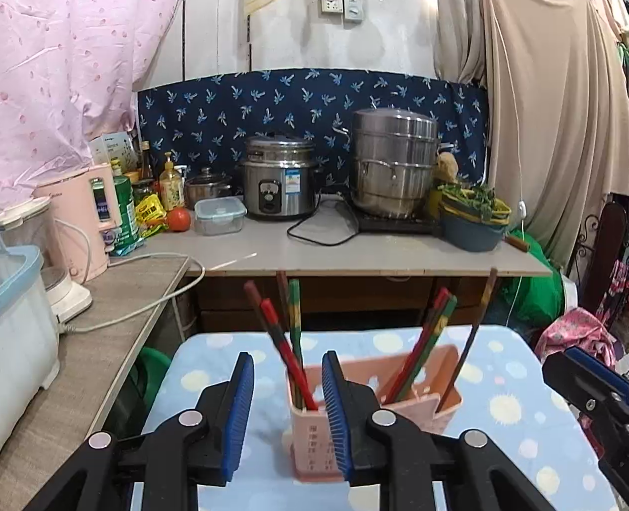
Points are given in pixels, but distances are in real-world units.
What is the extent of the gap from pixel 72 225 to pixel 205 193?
609 millimetres

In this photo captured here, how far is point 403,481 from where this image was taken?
0.171 ft

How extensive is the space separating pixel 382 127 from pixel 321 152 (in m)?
0.416

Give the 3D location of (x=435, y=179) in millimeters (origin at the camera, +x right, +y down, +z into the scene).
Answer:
(430, -273, 1011)

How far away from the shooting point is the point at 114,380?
327 millimetres

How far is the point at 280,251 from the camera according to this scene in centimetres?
78.5

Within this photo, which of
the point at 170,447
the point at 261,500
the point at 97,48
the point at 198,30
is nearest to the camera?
the point at 170,447

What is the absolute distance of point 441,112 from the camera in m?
1.103

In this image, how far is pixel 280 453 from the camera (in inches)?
12.81

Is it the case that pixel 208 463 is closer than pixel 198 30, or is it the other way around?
pixel 208 463

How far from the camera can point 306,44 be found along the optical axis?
106.6cm

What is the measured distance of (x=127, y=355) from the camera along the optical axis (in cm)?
37.6

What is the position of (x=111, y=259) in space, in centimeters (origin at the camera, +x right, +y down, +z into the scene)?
(-51.2, 0.2, 65.6)

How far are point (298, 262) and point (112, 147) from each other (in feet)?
2.702

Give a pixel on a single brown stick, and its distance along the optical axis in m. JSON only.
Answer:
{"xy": [470, 340], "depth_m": 0.296}

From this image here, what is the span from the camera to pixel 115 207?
58.9cm

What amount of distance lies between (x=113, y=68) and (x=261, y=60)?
0.593 meters

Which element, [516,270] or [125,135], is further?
[125,135]
